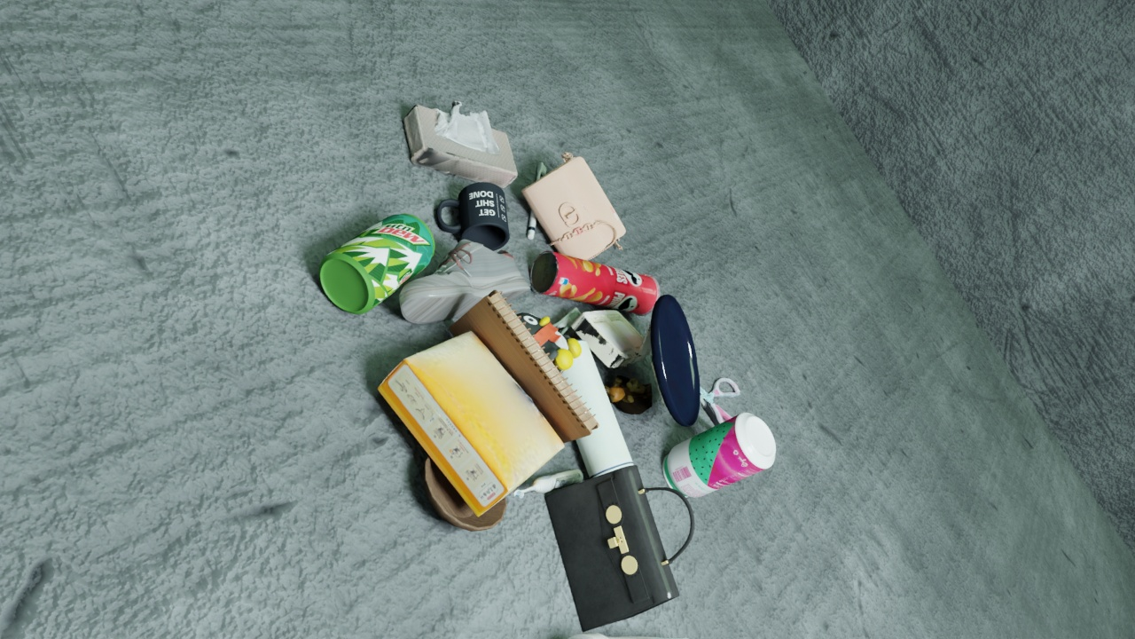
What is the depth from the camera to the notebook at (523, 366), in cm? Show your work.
Edge pixels: (468, 310), (591, 432)
Physical size across the line of sight ≈ 22.2 cm
Size in the image = sqrt((591 - 468)^2 + (432 - 310)^2) = 173 px
Focal length ≈ 810 px
Depth = focal length * physical size / size in the image = 810 * 22.2 / 173 = 103.9 cm
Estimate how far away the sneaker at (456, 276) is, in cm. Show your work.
Edge pixels: (399, 307), (515, 260)
Physical size across the line of sight ≈ 17.0 cm
Size in the image = sqrt((515 - 399)^2 + (307 - 260)^2) = 125 px
Depth = focal length * physical size / size in the image = 810 * 17.0 / 125 = 110.2 cm
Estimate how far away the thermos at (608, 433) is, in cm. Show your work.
Edge pixels: (571, 339), (620, 468)
Physical size across the line of sight ≈ 19.8 cm
Size in the image = sqrt((620 - 571)^2 + (468 - 339)^2) = 138 px
Depth = focal length * physical size / size in the image = 810 * 19.8 / 138 = 116.2 cm
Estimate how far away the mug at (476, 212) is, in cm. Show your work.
Edge pixels: (434, 216), (507, 216)
Physical size across the line of sight ≈ 10.8 cm
Size in the image = 507 - 434 = 73 px
Depth = focal length * physical size / size in the image = 810 * 10.8 / 73 = 119.8 cm
